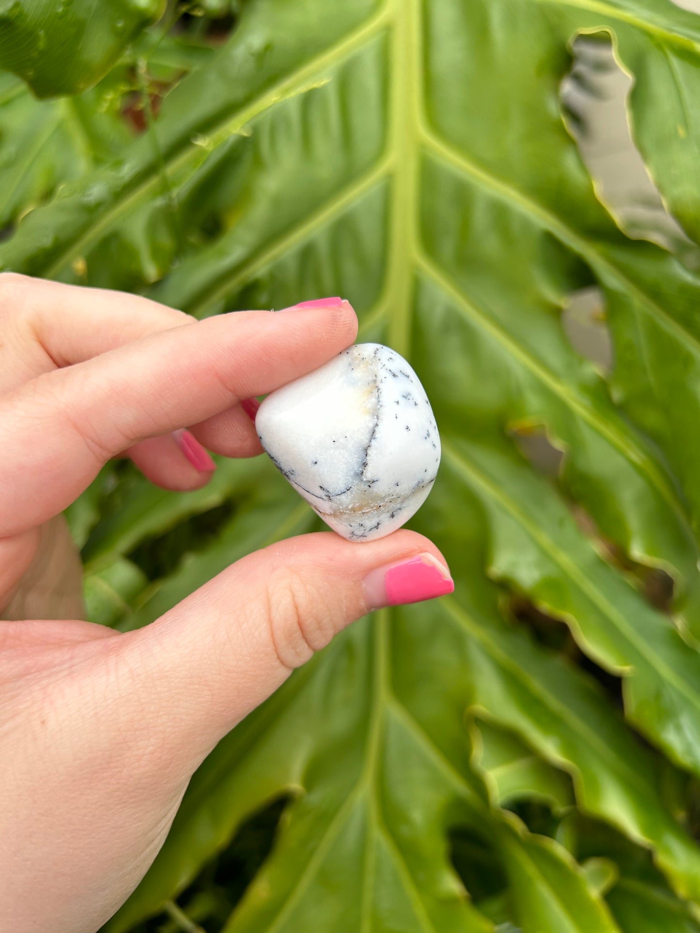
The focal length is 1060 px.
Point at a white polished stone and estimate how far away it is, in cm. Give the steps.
Location: (355, 440)
Opposite edges: (325, 364), (394, 530)
Apparent size = √((394 − 325)² + (530 − 364)²) = 180 px
Real size ≈ 2.5 cm
Distance from the camera = focal length × real size ÷ apparent size = 1060 × 2.5 ÷ 180 = 14.7 cm
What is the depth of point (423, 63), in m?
0.19
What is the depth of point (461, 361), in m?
0.19
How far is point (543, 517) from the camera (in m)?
0.19
